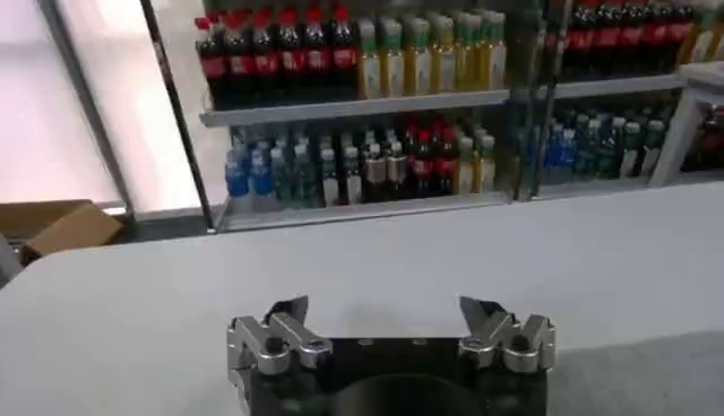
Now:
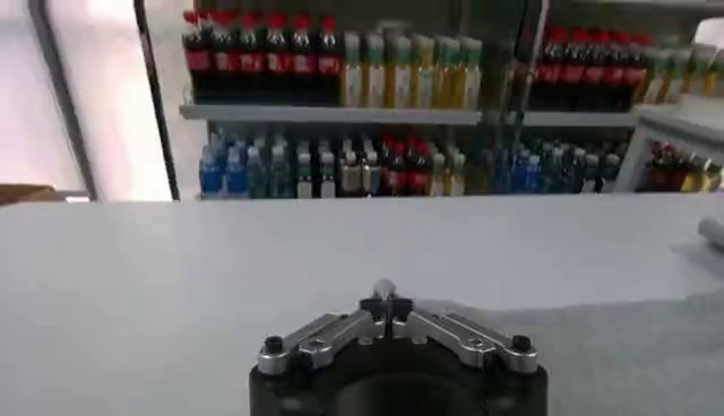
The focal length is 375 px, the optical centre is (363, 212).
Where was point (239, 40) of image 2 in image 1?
[251, 41]
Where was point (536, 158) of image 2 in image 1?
[571, 132]
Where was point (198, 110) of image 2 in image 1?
[218, 117]
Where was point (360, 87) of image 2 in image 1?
[379, 77]
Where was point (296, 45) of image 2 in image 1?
[310, 40]
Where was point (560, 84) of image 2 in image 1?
[594, 49]
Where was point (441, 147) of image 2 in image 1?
[468, 130]
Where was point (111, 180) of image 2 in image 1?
[143, 188]
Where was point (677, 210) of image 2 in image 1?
out of view
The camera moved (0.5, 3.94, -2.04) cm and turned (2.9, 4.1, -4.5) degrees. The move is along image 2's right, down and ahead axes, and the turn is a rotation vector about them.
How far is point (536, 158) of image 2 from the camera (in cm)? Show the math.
In image 1: (571, 132)
Lens distortion: small
Without the rotation = (571, 132) rotated by (-2.9, -4.1, 4.5) degrees = (540, 169)
Parallax in y = 169 - 158 = 11 px
Pixels from centre = 169 - 212 = -43 px
Depth = (focal length * move down - pixels from centre * move ahead) / parallax = (375 * 3.94 - (-43) * (-2.04)) / 11 = (1477.5 - 87.72) / 11 = 1389.78 / 11 = 126.3 cm
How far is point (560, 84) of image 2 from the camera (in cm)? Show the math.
In image 1: (594, 49)
Lens distortion: small
Without the rotation = (594, 49) rotated by (-2.9, -4.1, 4.5) degrees = (565, 93)
Parallax in y = 93 - 84 = 9 px, too small to triangulate
Depth ≈ 116.7 cm
